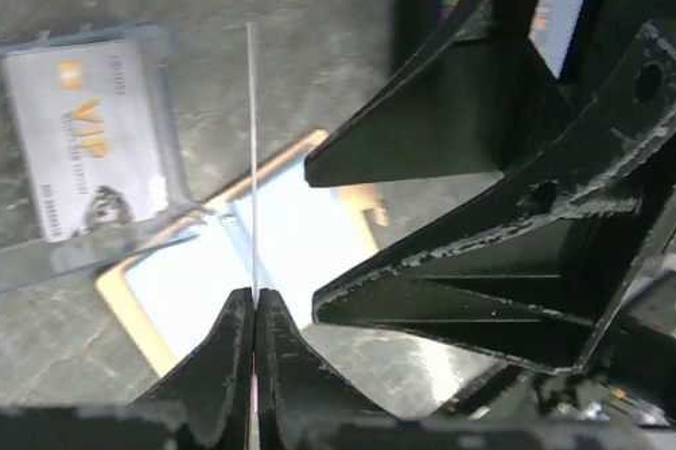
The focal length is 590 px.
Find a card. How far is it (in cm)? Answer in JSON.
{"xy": [77, 85], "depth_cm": 28.4}
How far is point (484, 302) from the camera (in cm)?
17.3
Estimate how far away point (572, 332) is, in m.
0.167
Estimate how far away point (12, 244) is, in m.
0.288
